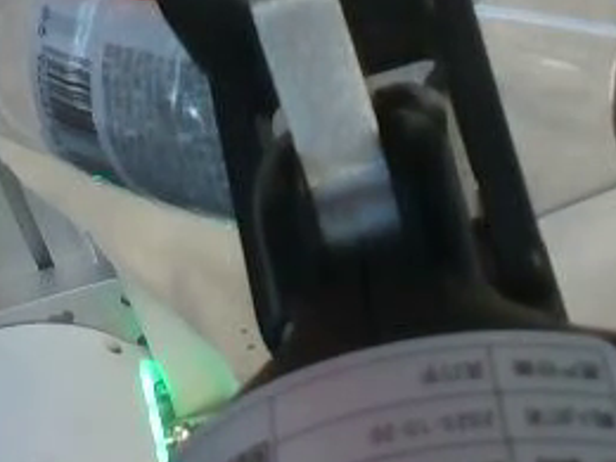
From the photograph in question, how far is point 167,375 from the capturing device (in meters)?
0.810

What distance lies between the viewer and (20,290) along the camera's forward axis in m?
0.754

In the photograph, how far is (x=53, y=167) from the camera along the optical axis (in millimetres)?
682

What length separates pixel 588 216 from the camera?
841mm

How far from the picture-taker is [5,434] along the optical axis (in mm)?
718

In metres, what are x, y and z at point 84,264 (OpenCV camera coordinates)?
(-0.118, 0.018, 0.757)

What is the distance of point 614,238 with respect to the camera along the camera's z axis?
0.864m

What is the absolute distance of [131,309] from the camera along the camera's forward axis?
2.543 feet

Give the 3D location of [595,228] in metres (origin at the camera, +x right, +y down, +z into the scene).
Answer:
(0.164, -0.002, 0.851)

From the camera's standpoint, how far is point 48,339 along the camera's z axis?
29.61 inches

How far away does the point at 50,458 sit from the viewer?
0.714 meters
